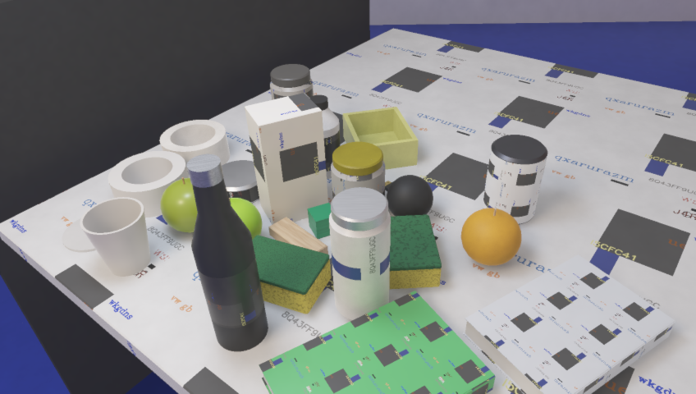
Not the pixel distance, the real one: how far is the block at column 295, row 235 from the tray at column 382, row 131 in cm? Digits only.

33.5

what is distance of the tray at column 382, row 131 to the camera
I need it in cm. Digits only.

97.0

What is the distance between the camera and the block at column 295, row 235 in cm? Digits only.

71.8

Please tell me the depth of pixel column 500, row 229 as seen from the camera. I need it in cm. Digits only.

64.3

